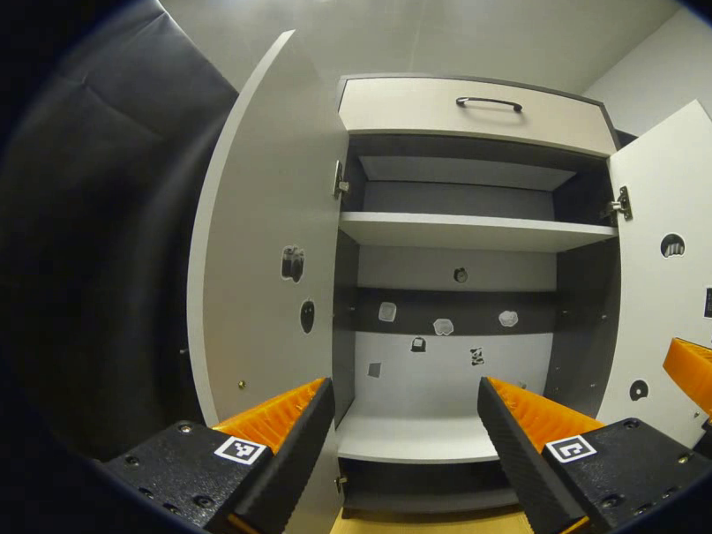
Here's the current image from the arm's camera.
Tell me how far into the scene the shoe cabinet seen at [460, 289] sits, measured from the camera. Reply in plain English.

The photo places the shoe cabinet seen at [460, 289] at a depth of 61.3cm.

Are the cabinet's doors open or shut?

wide open

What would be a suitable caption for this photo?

A robot gripper faces an empty white and dark grey cabinet dotted with small stickers.

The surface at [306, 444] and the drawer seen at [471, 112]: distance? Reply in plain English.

The real-world distance between the surface at [306, 444] and the drawer seen at [471, 112] is approximately 48.7cm.

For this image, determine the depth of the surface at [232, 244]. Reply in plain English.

The surface at [232, 244] is at a depth of 17.7cm.

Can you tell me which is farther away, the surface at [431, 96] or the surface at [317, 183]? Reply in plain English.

Of the two, the surface at [431, 96] and the surface at [317, 183], the farther is the surface at [431, 96].

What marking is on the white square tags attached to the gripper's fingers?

Each tag has a blocky black-and-white pattern, like a printed visual marker.

